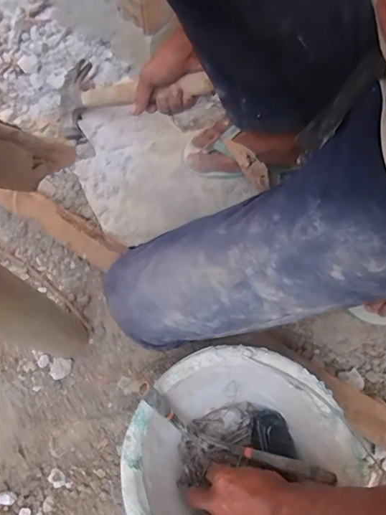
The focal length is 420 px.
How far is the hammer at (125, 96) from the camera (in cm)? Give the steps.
Opposite edges: (61, 132), (207, 76)
Real span across the line of sight: about 26.7 cm
Apparent span = sqrt((207 - 61)^2 + (132 - 76)^2) = 156 px
Distance from the camera = focal length * real span / apparent span = 420 * 26.7 / 156 = 71.9 cm
